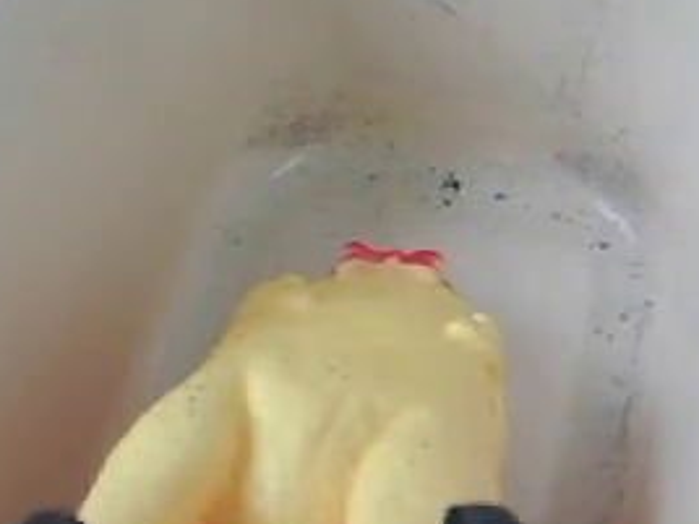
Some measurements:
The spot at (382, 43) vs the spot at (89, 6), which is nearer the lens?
the spot at (89, 6)
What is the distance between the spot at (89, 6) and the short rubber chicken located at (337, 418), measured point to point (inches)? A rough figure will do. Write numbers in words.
five inches
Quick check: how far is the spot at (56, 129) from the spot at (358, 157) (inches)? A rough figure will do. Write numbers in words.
five inches
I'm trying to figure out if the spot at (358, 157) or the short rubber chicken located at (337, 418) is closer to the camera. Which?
the short rubber chicken located at (337, 418)
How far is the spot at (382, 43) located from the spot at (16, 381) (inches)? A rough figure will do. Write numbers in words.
six inches
